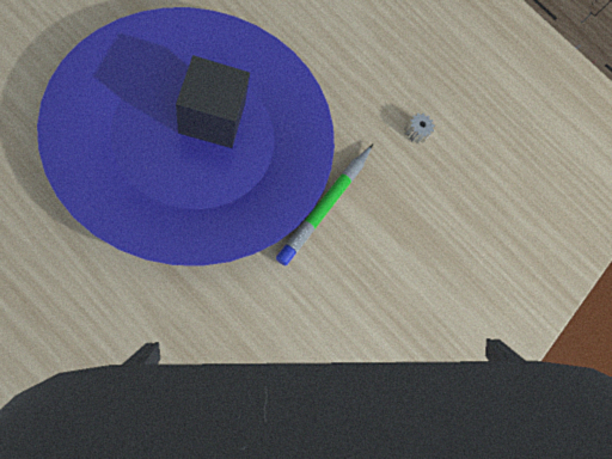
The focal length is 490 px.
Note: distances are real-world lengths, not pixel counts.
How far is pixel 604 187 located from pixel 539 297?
0.134 metres

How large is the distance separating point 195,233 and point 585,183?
0.351 metres

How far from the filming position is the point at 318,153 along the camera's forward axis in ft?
1.257

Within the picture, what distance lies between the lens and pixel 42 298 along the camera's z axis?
0.325 meters

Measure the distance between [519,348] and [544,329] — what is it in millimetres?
29

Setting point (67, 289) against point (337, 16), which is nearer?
point (67, 289)

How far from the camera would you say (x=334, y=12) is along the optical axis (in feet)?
1.469

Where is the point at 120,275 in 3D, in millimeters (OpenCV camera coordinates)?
(-129, 32, 339)

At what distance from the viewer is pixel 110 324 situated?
0.329m

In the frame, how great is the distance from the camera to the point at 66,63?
0.361 m

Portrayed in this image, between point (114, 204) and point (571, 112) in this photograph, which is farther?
point (571, 112)

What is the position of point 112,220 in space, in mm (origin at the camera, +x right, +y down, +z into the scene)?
(-133, -6, 336)

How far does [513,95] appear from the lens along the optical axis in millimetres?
461

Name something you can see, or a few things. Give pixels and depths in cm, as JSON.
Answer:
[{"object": "pen", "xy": [322, 208], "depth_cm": 37.4}, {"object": "gear", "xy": [418, 128], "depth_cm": 41.0}, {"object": "block", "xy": [212, 102], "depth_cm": 34.2}, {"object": "plate", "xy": [167, 172], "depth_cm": 36.5}]

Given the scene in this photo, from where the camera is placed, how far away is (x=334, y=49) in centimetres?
43.5

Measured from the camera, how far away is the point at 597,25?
2.152 feet

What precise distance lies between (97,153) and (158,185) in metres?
0.048

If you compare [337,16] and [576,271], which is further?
[337,16]
